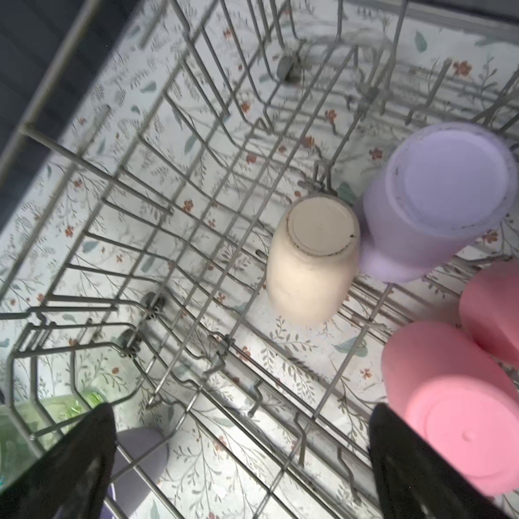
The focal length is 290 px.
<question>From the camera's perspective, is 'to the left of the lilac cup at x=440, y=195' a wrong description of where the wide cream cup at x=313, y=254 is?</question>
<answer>no</answer>
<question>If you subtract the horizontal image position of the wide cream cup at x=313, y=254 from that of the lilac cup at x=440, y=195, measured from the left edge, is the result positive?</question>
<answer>yes</answer>
